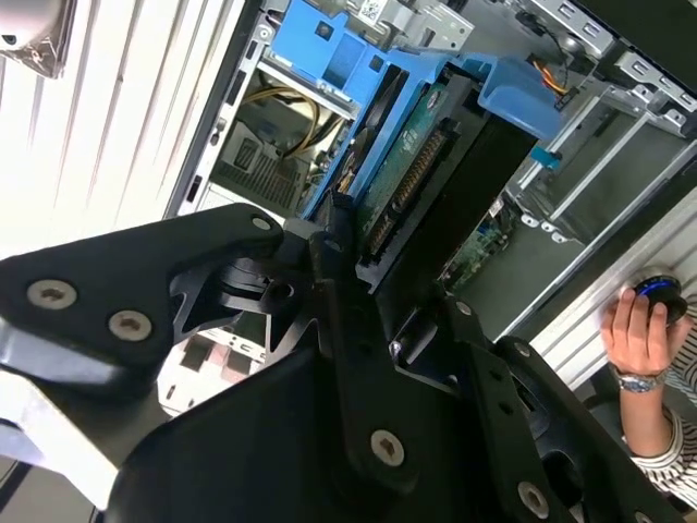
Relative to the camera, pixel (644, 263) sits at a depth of 574 mm.
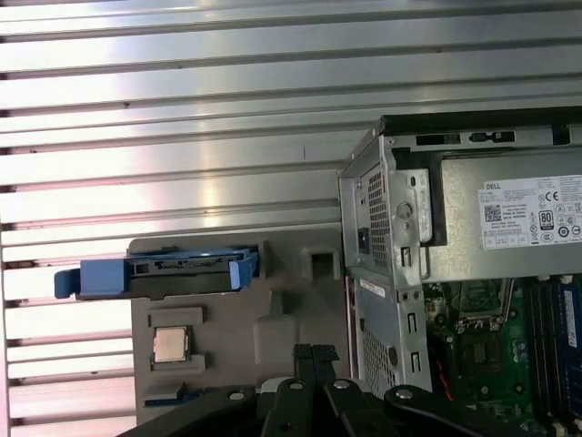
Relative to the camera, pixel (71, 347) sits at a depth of 371 mm.
